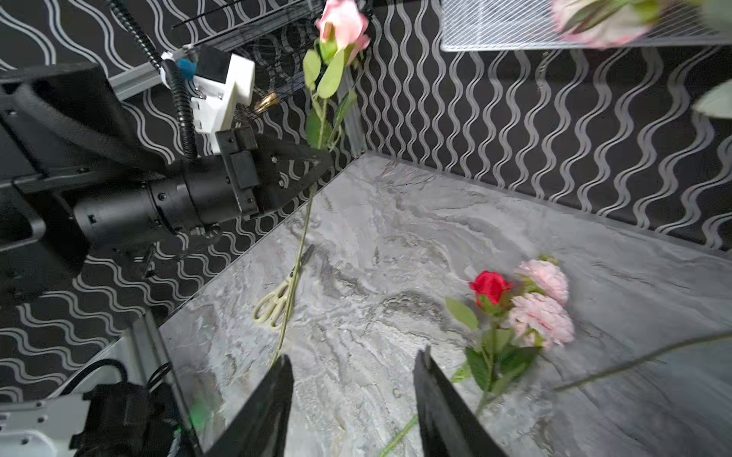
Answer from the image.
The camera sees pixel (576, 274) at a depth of 0.42 m.
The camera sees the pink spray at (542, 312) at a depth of 0.36 m.
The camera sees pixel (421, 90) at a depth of 0.63 m.
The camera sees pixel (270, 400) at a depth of 0.07 m.
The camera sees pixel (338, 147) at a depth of 0.85 m.
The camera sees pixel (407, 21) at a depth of 0.56 m.
